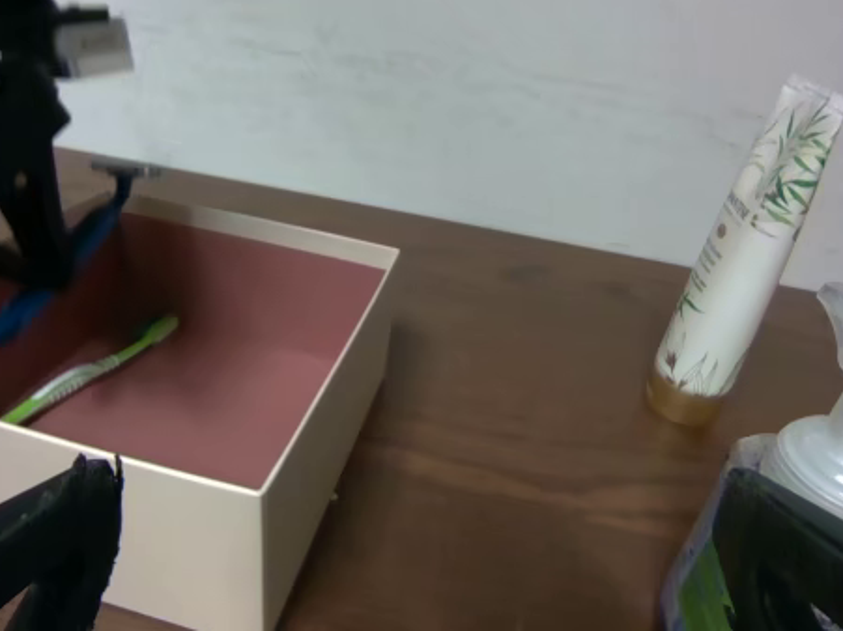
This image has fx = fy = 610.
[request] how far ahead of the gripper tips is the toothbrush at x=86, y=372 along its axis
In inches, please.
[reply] approximately 8.8 inches
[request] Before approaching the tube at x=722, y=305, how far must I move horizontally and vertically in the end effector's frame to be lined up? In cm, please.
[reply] right by 16.9 centimetres, down by 7.4 centimetres
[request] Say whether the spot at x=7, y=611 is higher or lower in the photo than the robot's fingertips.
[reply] lower
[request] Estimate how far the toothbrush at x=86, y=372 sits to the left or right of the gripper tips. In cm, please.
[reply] left by 19.1 centimetres
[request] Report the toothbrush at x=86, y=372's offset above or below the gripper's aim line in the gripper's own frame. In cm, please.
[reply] down by 11.5 centimetres
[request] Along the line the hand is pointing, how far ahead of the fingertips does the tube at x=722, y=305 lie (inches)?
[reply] approximately 9.1 inches
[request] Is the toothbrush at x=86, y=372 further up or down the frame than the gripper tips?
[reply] up
